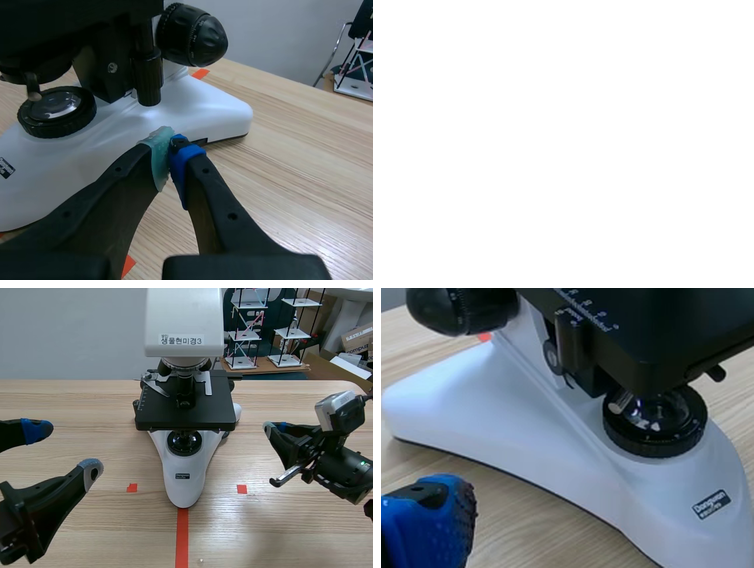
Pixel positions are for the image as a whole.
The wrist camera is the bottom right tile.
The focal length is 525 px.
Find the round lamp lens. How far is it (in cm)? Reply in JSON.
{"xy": [655, 421], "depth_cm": 30.6}
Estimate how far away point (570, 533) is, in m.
0.363
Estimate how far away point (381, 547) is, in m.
0.089
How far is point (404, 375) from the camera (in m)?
0.461
